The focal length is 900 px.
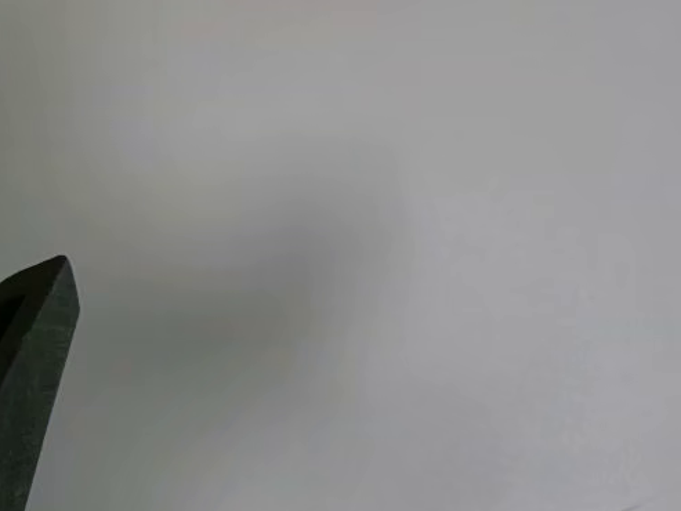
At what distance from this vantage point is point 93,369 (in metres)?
0.255

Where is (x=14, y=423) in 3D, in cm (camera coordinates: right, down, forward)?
(-3.5, 1.8, 9.6)

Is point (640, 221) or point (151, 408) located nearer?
point (151, 408)

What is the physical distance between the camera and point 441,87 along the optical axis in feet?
0.928

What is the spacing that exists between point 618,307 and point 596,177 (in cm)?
4.1

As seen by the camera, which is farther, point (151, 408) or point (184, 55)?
point (184, 55)

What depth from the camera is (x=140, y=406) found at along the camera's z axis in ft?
0.836

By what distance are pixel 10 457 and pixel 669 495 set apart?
0.225 metres

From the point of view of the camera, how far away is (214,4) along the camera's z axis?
280mm

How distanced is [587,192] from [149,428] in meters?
0.151

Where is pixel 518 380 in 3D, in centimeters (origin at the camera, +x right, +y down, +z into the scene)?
(5.4, 3.8, 26.8)

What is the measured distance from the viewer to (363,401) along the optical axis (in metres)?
0.262

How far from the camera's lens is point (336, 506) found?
25.6 centimetres

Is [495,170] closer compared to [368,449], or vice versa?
[368,449]

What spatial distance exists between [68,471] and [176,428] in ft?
0.106

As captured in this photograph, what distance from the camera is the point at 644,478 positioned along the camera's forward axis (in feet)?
0.875

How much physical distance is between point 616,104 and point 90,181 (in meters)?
0.165

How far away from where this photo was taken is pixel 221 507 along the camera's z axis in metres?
0.252

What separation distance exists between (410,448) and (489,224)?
0.072 m

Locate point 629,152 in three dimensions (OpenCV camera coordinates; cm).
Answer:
(9.1, -3.2, 28.6)

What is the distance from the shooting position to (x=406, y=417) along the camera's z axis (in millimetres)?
263
